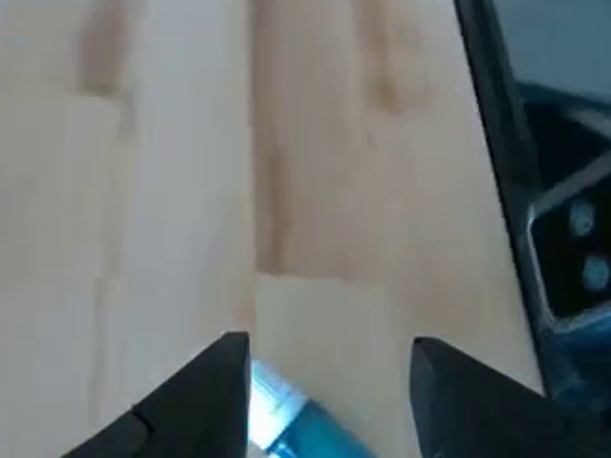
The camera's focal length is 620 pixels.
**Question:** You're looking through the wrist camera. How would you move to aim straight at the dark teal food coloring bottle seen at (x=313, y=451)?
**Answer:** Left by 4 mm, down by 39 mm

**Question:** how far in front of the tool tip is the dark teal food coloring bottle seen at (x=313, y=451), along the approach
**Answer:** 28 mm

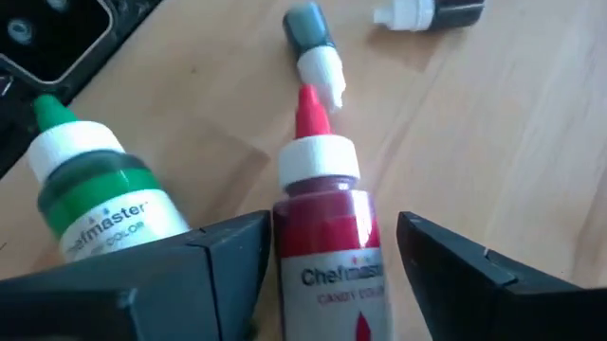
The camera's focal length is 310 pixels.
**Question:** You're looking through the wrist camera. How would you move to aim straight at the green-and-white bottle seen at (x=90, y=189)?
**Answer:** Left by 78 mm, up by 17 mm

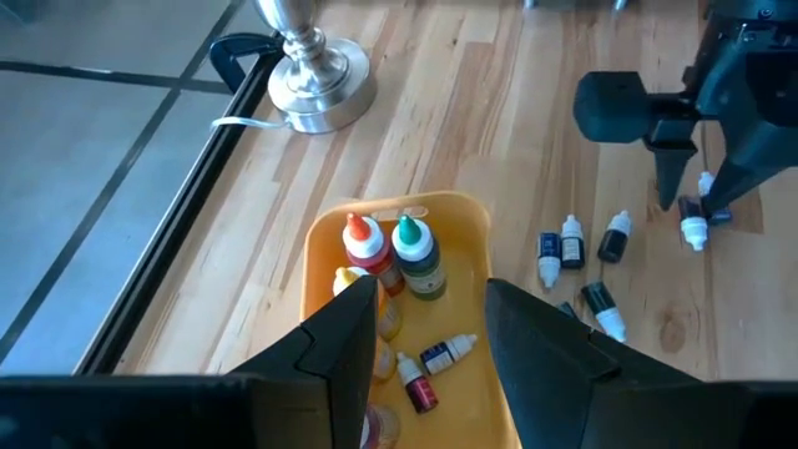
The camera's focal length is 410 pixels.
**Question:** You're looking through the wrist camera. How would you move to aim straight at the orange tray seen at (x=468, y=363)?
**Answer:** Right by 44 mm, down by 161 mm

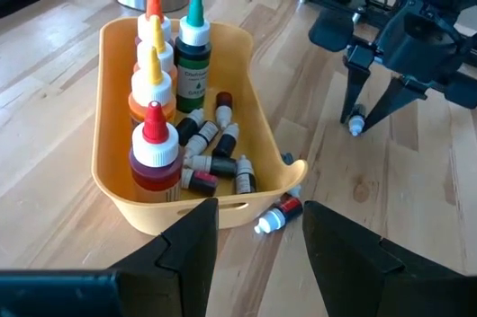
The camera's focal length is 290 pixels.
**Question:** You're looking through the wrist camera. How would you move to aim straight at the orange tray seen at (x=112, y=107)?
**Answer:** Left by 110 mm, up by 20 mm

